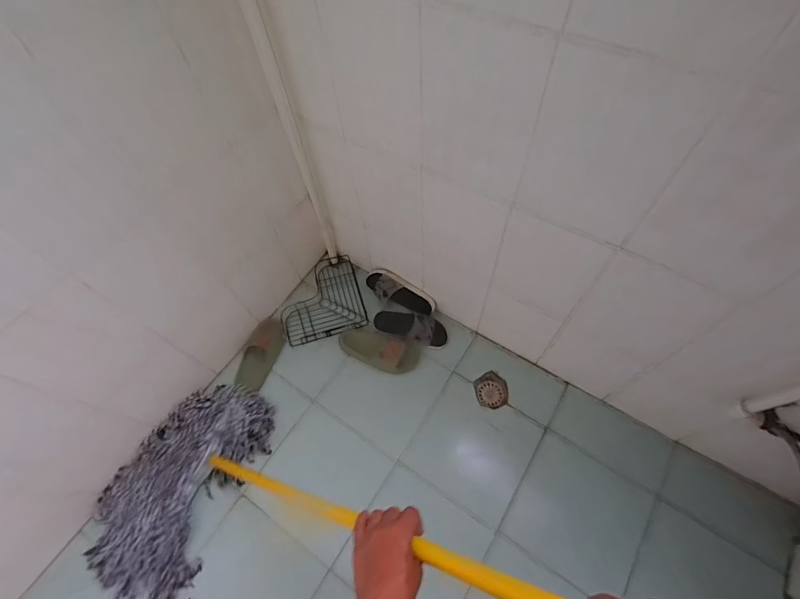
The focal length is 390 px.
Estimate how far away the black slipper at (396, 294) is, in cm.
119.1
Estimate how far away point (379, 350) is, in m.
1.111
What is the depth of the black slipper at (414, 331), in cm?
115.3
